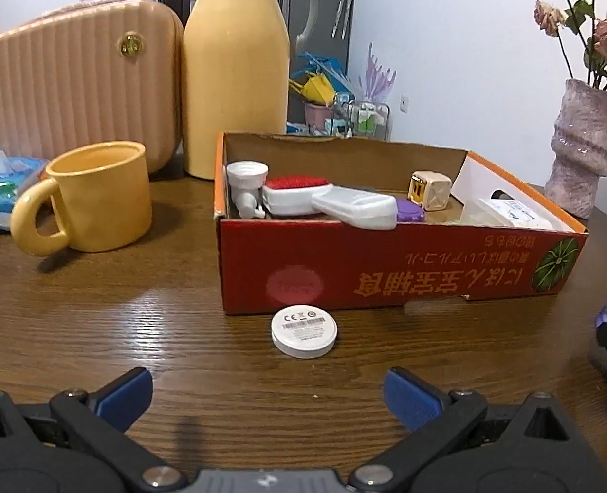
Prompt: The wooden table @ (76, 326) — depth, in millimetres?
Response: Estimated at 209 millimetres.

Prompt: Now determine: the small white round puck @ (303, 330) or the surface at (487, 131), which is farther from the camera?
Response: The surface at (487, 131) is the farther one.

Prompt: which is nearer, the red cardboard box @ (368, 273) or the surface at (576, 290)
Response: The red cardboard box @ (368, 273) is closest.

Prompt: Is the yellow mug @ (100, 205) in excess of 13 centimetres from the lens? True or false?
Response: True.

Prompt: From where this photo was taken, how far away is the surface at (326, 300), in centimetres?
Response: Around 24.3 centimetres.

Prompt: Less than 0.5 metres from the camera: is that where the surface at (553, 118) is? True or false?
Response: False.

